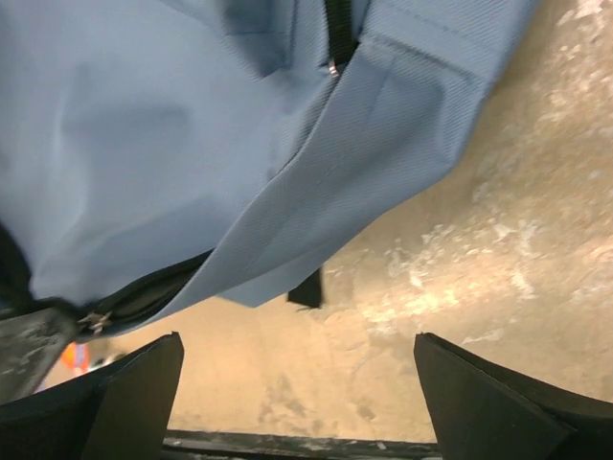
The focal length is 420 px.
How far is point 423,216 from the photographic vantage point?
223 mm

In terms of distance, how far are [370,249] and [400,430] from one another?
0.13 metres

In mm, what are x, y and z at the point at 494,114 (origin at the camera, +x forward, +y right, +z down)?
(188, 85, -52)

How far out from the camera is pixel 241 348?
0.35m

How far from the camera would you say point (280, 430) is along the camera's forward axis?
0.36 metres

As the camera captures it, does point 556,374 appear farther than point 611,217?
Yes

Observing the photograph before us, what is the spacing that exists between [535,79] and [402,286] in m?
0.12

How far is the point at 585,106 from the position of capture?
16.8cm

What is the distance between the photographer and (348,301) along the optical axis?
0.891ft

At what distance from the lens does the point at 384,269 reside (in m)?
0.25

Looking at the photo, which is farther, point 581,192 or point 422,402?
point 422,402

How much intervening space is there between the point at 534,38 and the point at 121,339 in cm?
49.1

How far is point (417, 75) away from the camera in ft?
0.46

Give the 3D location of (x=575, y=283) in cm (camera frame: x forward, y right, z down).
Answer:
(19.1, 12.5, 2.5)

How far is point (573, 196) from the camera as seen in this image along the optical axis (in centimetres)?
18.1

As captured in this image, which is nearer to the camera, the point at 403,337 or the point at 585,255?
the point at 585,255

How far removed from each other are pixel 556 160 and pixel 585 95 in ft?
0.09

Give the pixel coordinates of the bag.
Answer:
[131, 144]
